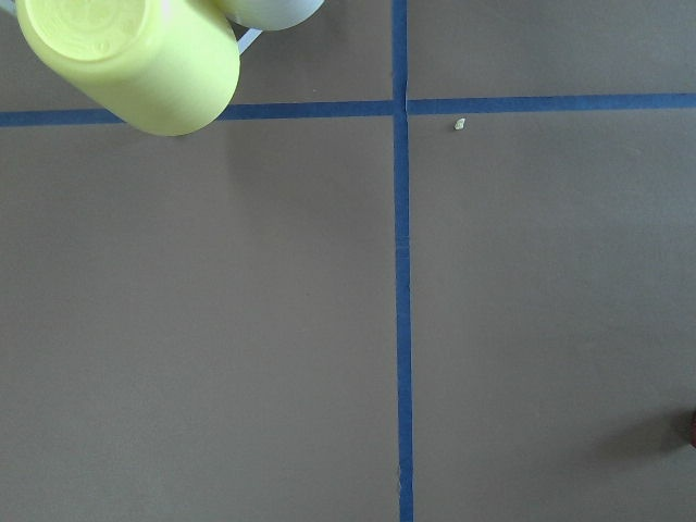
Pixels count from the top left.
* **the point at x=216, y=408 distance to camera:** 35.5 cm
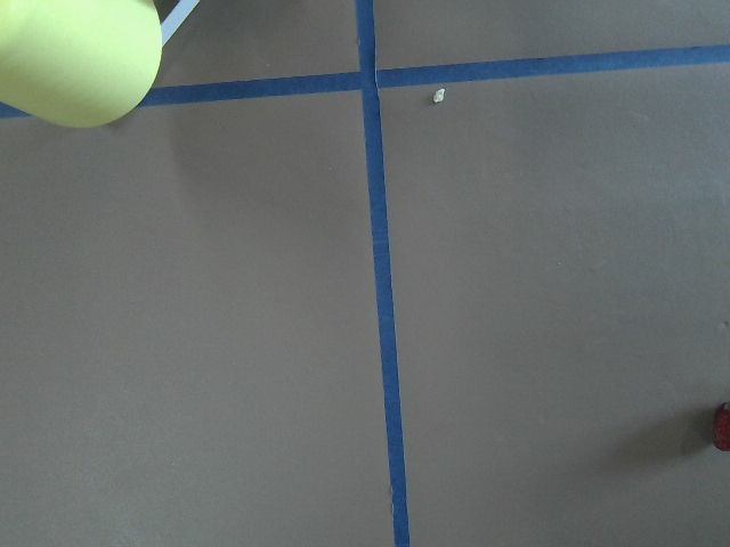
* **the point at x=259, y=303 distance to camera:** 32.0 cm
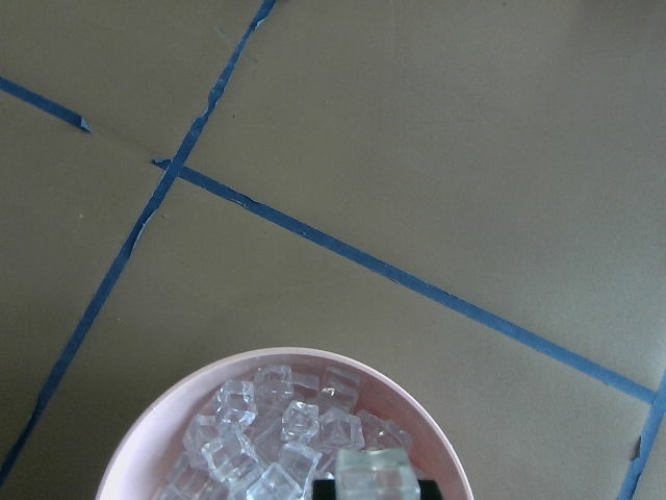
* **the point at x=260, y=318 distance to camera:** 36.0 cm
